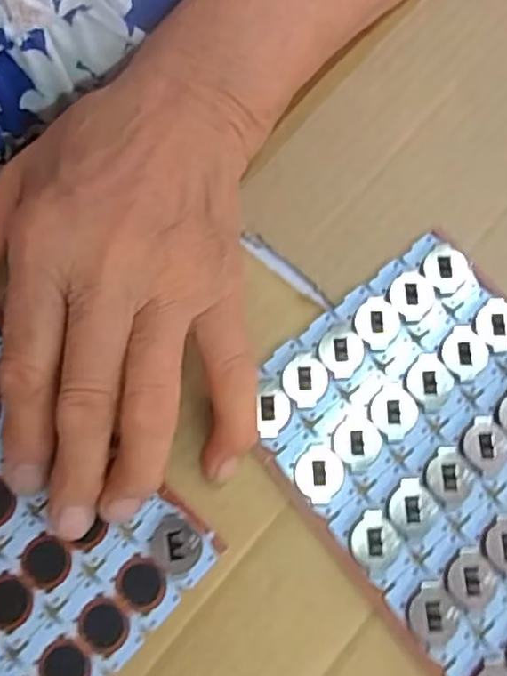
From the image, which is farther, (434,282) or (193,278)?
(434,282)

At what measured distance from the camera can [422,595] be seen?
22.3 cm

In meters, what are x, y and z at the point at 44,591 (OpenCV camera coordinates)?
(-0.074, 0.089, 0.224)

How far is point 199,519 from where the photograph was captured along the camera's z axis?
232 mm

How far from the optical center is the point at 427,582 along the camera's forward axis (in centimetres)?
22.4

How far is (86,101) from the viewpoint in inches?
8.99

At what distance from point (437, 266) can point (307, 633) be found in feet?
0.48

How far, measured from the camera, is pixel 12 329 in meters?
0.20

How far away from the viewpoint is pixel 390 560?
227mm

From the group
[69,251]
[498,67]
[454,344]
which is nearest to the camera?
[69,251]

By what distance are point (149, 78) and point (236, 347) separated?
0.338 ft

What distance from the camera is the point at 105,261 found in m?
0.20

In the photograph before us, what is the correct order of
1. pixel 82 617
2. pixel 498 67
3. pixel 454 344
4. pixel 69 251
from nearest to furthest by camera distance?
1. pixel 69 251
2. pixel 82 617
3. pixel 454 344
4. pixel 498 67

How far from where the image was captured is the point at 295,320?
25.4 centimetres

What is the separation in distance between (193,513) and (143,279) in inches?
3.51

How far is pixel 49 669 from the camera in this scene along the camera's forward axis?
0.22 metres

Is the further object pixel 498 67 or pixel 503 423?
pixel 498 67

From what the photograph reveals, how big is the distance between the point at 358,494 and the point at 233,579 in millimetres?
54

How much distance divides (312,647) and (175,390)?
10.3 cm

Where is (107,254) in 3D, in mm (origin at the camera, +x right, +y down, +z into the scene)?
(-47, -27, 198)

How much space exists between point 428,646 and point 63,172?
201 millimetres

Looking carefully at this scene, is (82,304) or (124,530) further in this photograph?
(124,530)

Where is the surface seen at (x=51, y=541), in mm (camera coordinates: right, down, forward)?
(-73, 73, 229)
